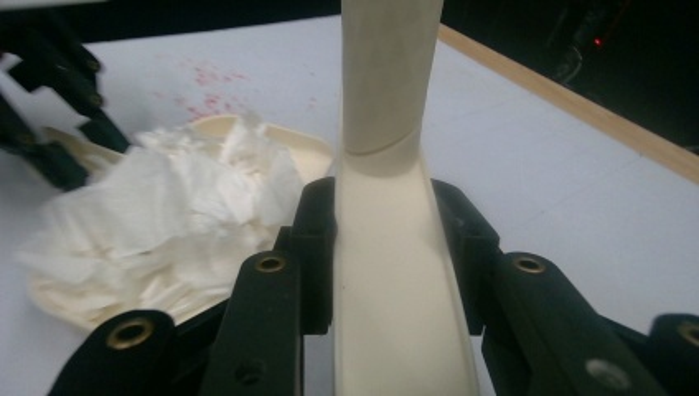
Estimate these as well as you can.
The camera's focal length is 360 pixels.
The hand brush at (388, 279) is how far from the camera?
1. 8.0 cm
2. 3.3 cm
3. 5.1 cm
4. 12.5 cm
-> 1.
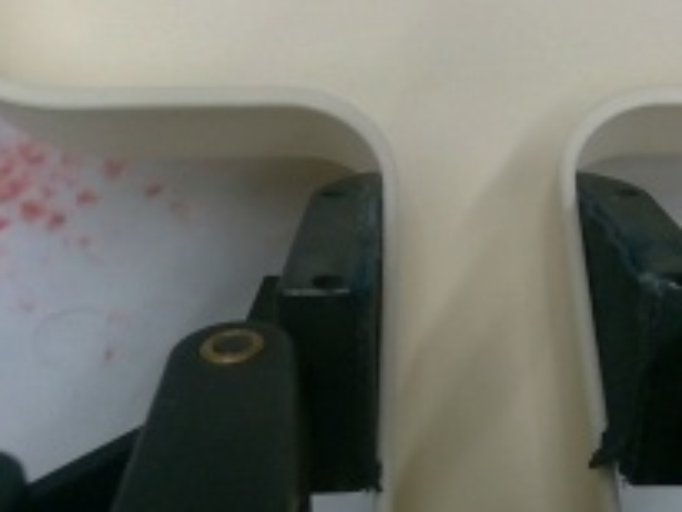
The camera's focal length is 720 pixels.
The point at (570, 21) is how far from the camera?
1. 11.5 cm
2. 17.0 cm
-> 1.
